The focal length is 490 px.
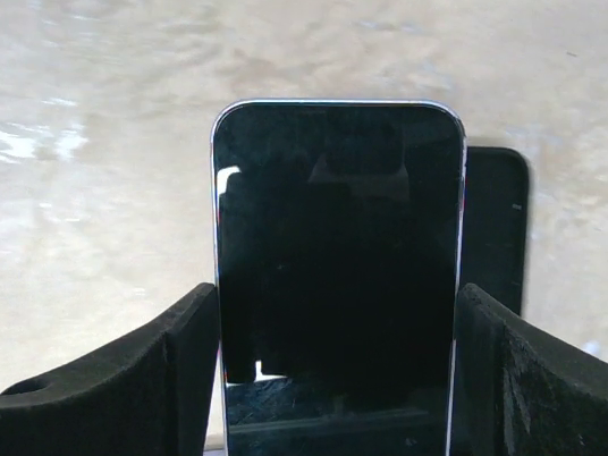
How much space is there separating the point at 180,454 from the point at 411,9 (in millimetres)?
188

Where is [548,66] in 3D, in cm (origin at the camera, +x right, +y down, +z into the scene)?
(10.9, -7.2, 21.2)

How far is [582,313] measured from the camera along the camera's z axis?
230mm

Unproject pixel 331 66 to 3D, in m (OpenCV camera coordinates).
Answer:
(0.012, -0.069, 0.211)

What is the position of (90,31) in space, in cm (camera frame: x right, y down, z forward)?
(-8.6, -7.9, 20.8)

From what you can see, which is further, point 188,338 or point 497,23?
point 497,23

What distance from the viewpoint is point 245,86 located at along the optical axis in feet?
0.70

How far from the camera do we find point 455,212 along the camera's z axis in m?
0.14

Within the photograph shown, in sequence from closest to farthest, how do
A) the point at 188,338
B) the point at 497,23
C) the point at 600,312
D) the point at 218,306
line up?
the point at 188,338, the point at 218,306, the point at 497,23, the point at 600,312

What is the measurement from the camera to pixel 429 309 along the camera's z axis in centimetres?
14.6

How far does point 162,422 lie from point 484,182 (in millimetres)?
171

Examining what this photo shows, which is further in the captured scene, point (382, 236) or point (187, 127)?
point (187, 127)

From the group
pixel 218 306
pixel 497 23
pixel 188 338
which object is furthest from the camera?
pixel 497 23

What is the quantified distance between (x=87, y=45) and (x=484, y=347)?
0.629ft

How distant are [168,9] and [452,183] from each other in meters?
0.14

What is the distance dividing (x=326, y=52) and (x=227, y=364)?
13.5cm

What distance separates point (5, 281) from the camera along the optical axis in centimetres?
22.3

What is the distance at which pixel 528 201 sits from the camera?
21.8 cm

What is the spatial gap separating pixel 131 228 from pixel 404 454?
5.72 inches

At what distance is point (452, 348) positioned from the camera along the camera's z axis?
14.9 cm

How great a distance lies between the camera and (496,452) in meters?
0.10

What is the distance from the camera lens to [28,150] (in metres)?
0.21

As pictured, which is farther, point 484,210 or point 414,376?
point 484,210
